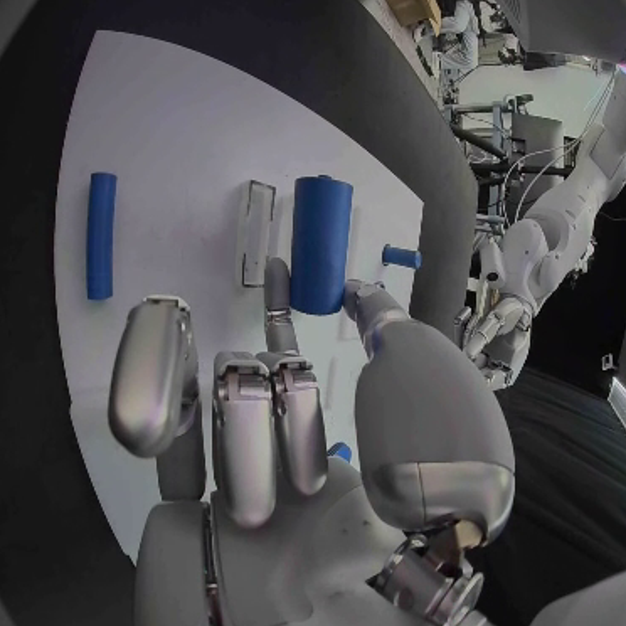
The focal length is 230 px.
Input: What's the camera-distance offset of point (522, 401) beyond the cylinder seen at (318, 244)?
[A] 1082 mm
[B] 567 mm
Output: [A] 1082 mm
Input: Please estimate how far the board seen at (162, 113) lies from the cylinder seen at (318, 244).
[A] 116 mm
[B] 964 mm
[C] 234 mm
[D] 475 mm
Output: [A] 116 mm
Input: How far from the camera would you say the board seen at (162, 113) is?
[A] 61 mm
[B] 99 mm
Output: [B] 99 mm
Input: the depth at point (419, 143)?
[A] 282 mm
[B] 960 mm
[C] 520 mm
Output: [A] 282 mm
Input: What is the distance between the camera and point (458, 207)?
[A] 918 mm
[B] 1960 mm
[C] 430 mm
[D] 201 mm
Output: [C] 430 mm
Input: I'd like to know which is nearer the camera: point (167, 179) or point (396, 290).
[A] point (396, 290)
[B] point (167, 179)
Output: [B] point (167, 179)
